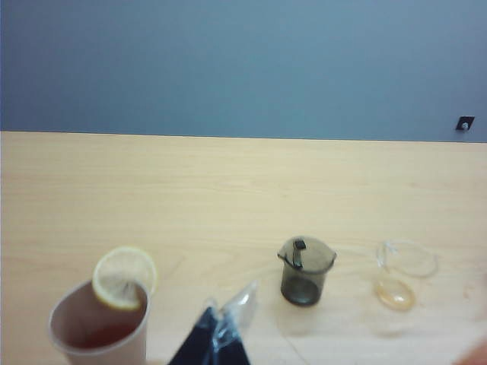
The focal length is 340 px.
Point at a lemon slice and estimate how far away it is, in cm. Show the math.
Position in the image: (124, 277)
Opposite edges: (100, 299), (149, 255)
Apparent size = sqrt((149 - 100)^2 + (299 - 255)^2) = 66 px
Real size: about 5.7 cm
Depth = focal length * real size / apparent size = 340 * 5.7 / 66 = 29.4 cm
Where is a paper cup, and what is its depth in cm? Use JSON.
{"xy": [99, 334], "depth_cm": 31.7}
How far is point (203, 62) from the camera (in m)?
1.521
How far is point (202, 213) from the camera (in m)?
0.543
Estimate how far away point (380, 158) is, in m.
0.740
